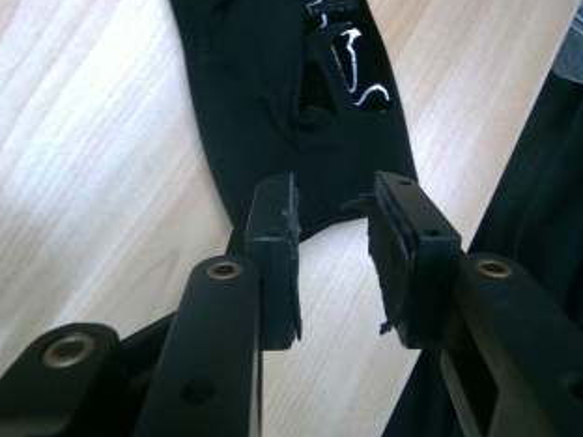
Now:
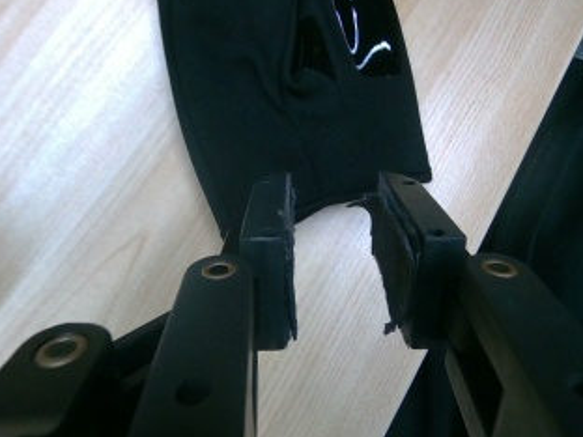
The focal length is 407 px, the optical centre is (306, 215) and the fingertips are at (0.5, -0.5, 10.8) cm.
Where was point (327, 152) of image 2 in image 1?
[331, 177]
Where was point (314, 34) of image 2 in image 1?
[318, 77]
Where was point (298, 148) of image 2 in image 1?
[306, 174]
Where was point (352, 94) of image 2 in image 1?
[351, 127]
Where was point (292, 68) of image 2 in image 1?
[300, 106]
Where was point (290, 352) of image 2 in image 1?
[296, 352]
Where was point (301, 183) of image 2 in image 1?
[309, 201]
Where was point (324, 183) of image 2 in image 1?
[330, 204]
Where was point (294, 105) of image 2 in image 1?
[302, 139]
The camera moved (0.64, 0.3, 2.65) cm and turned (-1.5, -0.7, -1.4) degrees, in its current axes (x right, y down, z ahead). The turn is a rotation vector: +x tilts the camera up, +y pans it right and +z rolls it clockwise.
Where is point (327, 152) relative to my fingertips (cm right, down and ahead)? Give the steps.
In image 1: (331, 177)
Lens distortion: small
With the camera's turn undone = (331, 177) rotated by (1.5, 0.7, 1.4) degrees = (337, 167)
Shift in y = 167 - 152 = 15 px
Pixels from centre = 167 - 215 = -48 px
Depth = (focal length × move down - pixels from centre × move ahead) / shift = (407 × 0.3 - (-48) × 2.65) / 15 = (122.1 - (-127.2)) / 15 = 249.3 / 15 = 16.6 cm
Right of the camera = (x - centre x) × depth / focal length = (327 - 306) × 16.6 / 407 = 0.9 cm
Down from the camera = (y - centre y) × depth / focal length = (152 - 215) × 16.6 / 407 = -2.6 cm
From the fingertips = (right, down, depth) - fingertips = (0.9, -2.6, 16.6) - (0.5, -0.5, 10.8) = (0.4, -2.1, 5.8) cm
Between the fingers? no
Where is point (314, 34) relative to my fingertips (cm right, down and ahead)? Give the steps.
In image 1: (318, 77)
Lens distortion: small
With the camera's turn undone = (318, 77) rotated by (1.5, 0.7, 1.4) degrees = (327, 65)
Shift in y = 65 - 34 = 31 px
Pixels from centre = 65 - 215 = -150 px
Depth = (focal length × move down - pixels from centre × move ahead) / shift = (407 × 0.3 - (-150) × 2.65) / 31 = (122.1 - (-397.5)) / 31 = 519.6 / 31 = 16.8 cm
Right of the camera = (x - centre x) × depth / focal length = (314 - 306) × 16.8 / 407 = 0.3 cm
Down from the camera = (y - centre y) × depth / focal length = (34 - 215) × 16.8 / 407 = -7.5 cm
From the fingertips = (right, down, depth) - fingertips = (0.3, -7.5, 16.8) - (0.5, -0.5, 10.8) = (-0.2, -7.0, 6.0) cm
Between the fingers? no
